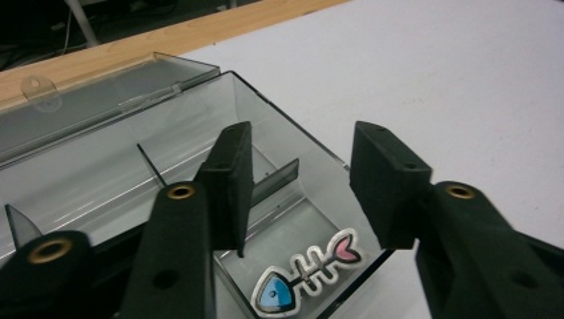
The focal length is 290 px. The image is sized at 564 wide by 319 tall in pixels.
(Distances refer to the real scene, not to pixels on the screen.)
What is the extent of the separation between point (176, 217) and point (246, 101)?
0.352 ft

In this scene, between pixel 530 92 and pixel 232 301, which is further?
pixel 530 92

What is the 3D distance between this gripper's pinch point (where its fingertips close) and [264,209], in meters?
0.05

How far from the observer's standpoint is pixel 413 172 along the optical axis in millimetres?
75

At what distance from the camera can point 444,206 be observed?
0.224 ft

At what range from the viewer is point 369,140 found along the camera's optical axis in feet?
0.30

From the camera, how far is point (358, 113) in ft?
0.69

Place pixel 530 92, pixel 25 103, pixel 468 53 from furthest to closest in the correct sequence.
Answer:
1. pixel 468 53
2. pixel 530 92
3. pixel 25 103

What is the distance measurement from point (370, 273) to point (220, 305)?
2.83 inches

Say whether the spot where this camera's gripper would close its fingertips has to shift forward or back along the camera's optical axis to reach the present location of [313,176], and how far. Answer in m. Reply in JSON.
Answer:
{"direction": "forward", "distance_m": 0.032}

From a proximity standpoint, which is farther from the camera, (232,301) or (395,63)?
(395,63)

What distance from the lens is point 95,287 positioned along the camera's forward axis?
0.06 metres

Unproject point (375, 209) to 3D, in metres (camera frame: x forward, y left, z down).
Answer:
(0.089, -0.029, 0.015)

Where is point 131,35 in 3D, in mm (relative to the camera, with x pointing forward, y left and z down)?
(1616, 852, -703)

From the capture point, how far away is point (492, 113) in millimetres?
216

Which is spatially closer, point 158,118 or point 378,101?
point 158,118

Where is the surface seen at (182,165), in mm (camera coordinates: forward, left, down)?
(171, 59, 3)

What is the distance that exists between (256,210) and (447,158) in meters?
0.13

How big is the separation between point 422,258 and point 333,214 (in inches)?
2.76

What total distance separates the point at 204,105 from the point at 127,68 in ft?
0.40

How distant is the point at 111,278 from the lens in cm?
6.4

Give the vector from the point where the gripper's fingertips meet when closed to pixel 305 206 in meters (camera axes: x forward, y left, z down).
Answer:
(0.045, -0.003, 0.023)

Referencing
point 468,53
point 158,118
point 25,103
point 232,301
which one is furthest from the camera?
point 468,53

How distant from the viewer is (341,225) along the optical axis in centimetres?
14.5

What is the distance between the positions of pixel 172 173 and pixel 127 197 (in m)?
0.03

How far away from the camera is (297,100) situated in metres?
0.22

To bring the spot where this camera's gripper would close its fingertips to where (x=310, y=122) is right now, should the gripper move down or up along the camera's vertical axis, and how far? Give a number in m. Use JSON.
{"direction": "up", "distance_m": 0.028}
